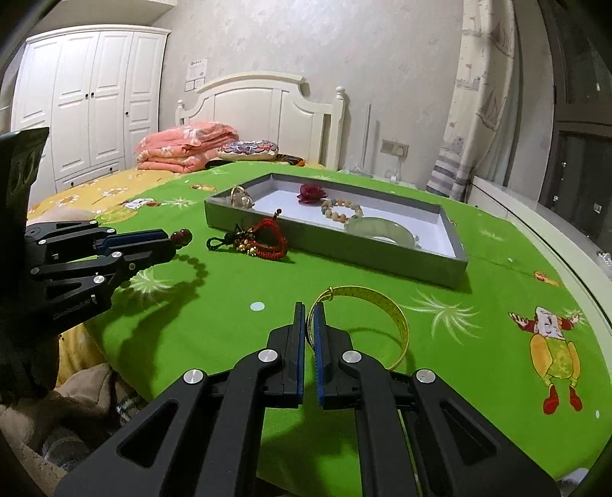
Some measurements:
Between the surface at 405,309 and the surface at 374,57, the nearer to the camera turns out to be the surface at 405,309.
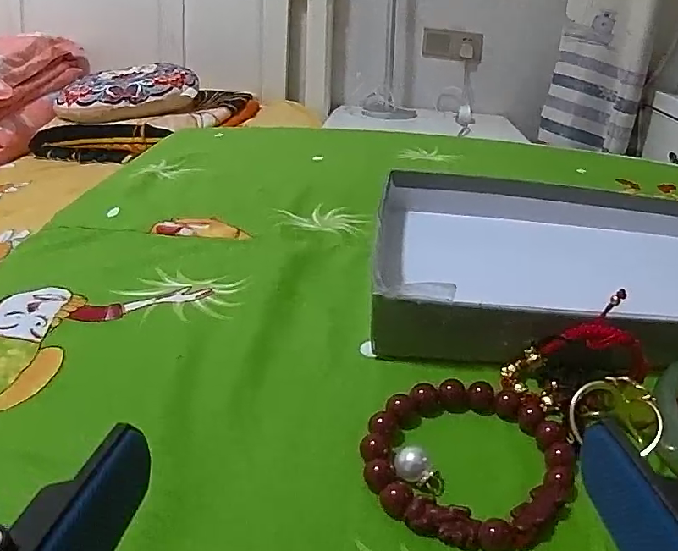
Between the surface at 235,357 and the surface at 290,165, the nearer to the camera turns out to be the surface at 235,357.
